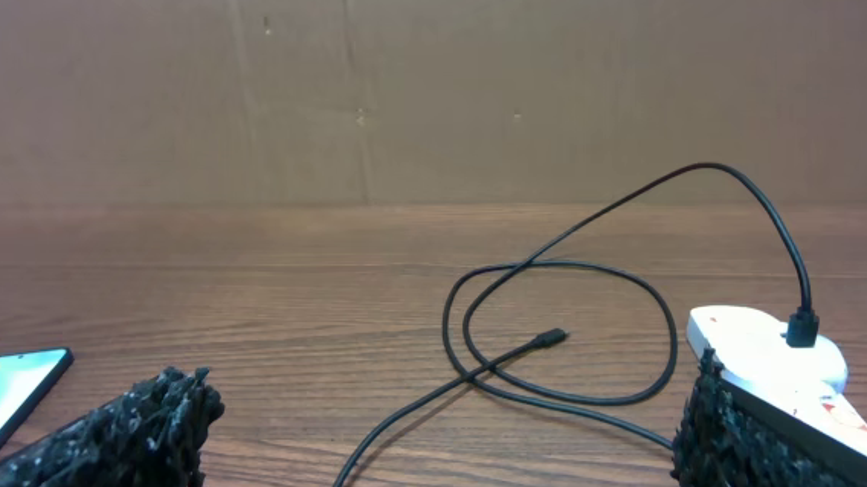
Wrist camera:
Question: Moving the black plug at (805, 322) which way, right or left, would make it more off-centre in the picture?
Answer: Right

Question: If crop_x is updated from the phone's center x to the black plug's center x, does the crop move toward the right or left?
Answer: Right

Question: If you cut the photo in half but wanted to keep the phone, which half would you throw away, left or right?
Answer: Right

